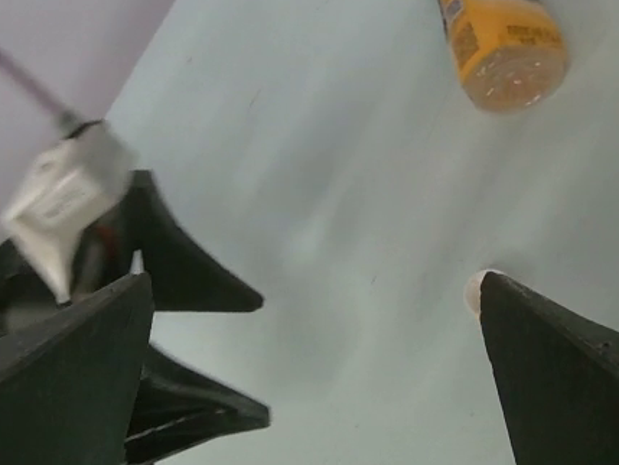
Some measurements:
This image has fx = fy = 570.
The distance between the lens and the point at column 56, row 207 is 24.3 cm.
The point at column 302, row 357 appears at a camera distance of 43.1 cm.
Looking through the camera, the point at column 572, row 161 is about 35.5 cm away.
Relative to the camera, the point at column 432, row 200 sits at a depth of 40.7 cm.
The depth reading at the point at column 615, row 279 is 31.9 cm.
